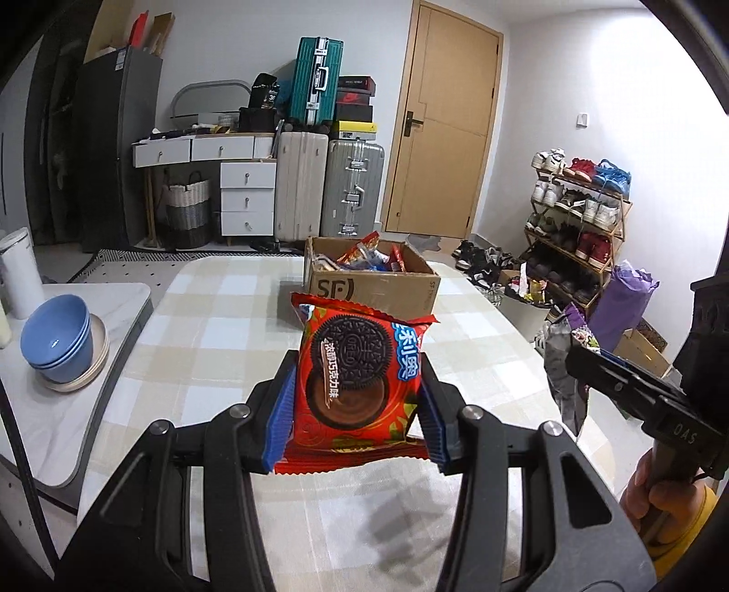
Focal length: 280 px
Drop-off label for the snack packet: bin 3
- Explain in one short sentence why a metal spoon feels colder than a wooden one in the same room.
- Metal conducts heat away from your hand faster than wood does.
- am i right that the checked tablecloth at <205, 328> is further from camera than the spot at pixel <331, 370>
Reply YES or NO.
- YES
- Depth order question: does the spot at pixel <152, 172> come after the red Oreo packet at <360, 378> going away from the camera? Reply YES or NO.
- YES
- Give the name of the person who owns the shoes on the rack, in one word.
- Unknown
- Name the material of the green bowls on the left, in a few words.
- The bowls are blue, not green
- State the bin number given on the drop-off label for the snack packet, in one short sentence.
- The snack packet should go in bin 3.
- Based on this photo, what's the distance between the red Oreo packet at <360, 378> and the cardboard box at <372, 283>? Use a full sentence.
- The Euclidean distance from the red Oreo packet at <360, 378> to the cardboard box at <372, 283> measures 35.1 centimeters.
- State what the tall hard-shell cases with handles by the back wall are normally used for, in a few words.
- Carrying belongings when travelling
